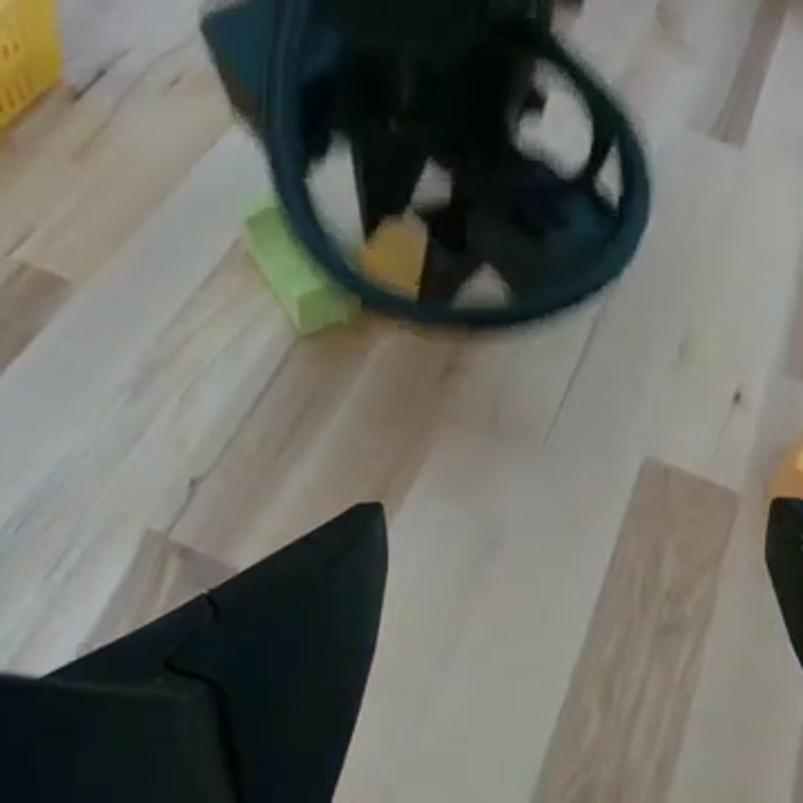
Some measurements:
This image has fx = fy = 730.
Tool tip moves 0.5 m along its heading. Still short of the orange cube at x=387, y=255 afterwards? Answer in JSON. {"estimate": false}
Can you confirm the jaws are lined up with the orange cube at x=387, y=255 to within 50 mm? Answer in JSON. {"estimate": false}
